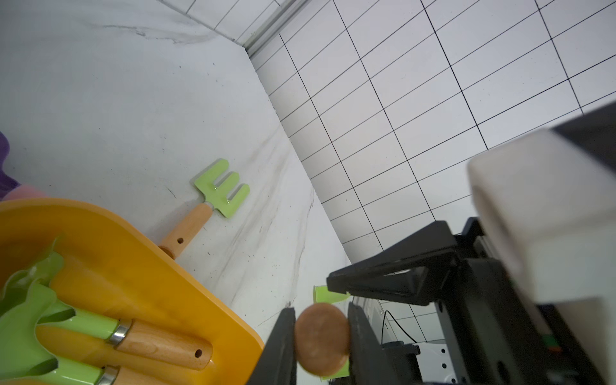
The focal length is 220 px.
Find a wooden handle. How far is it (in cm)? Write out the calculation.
Pixel: (148, 341)
Edge pixels: (126, 334), (211, 355)
Span in the image = √((211 − 126)² + (355 − 334)²) = 88 px
Actual span ≈ 7.6 cm
Distance = focal length × actual span / span in the image = 220 × 7.6 / 88 = 19.0 cm
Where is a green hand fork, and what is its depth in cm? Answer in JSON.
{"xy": [178, 238], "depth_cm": 23.4}
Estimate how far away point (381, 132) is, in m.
0.583
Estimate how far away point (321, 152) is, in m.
0.647
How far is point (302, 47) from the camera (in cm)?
60.7
